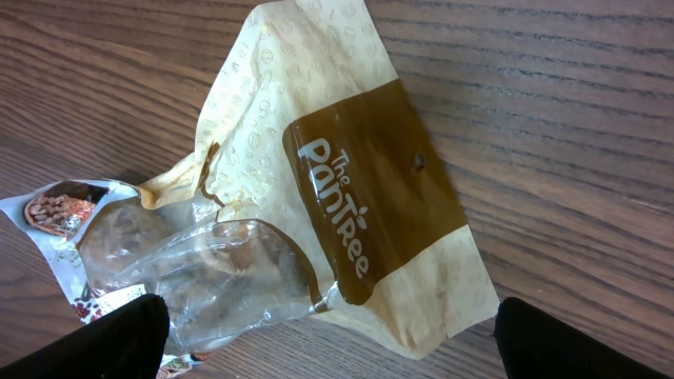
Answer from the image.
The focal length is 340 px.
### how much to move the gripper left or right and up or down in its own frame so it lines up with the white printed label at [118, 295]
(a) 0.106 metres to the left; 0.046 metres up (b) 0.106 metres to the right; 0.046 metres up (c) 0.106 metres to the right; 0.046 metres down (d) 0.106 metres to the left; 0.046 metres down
d

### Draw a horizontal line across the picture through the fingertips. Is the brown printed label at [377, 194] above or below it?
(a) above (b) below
a

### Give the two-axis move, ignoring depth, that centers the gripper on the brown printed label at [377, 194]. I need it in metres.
0.016 metres to the right; 0.015 metres up.

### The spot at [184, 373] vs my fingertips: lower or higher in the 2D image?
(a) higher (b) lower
b

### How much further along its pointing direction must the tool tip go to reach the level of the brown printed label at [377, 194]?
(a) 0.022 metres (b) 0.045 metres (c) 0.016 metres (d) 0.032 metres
b

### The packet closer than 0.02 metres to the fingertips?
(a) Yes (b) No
b

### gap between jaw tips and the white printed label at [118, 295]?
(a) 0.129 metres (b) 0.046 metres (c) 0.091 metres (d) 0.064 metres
a

